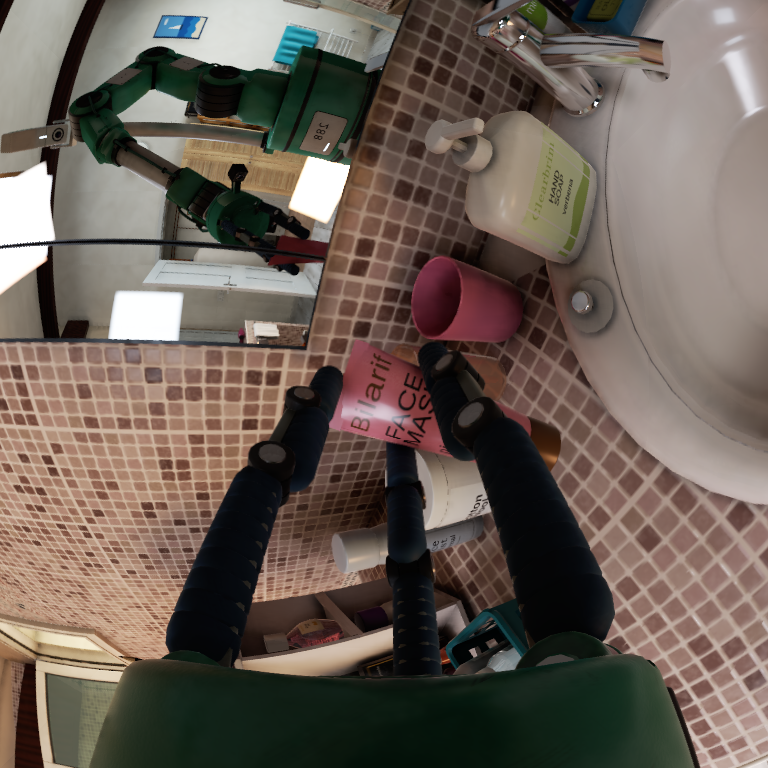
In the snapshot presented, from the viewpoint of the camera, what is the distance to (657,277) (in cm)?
21.7

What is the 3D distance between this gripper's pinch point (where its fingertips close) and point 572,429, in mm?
195

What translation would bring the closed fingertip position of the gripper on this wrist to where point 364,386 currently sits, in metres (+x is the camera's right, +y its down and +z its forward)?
(-0.012, -0.010, 0.002)

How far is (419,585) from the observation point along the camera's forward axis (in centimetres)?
10.8

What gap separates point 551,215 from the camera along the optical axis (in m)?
0.20

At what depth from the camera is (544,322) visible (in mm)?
295

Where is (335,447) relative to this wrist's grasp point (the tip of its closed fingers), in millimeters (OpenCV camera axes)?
(-69, 77, 289)

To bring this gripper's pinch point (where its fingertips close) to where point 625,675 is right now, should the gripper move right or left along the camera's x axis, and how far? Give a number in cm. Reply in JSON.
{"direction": "right", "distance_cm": 2.3}

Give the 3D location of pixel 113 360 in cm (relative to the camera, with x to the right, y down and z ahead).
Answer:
(-27.3, -2.4, 26.3)

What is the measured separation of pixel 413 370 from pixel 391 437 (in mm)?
36

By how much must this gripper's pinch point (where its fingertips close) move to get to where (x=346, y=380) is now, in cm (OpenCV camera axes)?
(-2.1, -1.3, 0.3)

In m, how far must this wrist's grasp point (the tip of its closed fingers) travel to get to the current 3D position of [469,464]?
0.15

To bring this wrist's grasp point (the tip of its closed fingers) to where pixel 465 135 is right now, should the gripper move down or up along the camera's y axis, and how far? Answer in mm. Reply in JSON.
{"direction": "up", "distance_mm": 151}

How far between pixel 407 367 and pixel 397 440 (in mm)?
38

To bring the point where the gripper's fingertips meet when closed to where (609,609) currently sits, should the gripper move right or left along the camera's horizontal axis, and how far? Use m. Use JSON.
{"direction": "right", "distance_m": 0.032}

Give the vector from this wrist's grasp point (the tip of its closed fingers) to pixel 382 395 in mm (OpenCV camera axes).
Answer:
(-3, -5, 1)

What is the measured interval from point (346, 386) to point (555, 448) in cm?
11.5

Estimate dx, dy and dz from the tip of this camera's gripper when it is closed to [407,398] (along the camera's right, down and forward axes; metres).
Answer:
(0.010, -0.004, -0.002)

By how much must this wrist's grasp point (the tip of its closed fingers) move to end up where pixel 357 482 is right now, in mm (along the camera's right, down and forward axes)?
(-44, 146, 354)

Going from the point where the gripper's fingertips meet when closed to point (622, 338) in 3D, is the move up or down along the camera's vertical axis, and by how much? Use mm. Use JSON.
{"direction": "up", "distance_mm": 45}
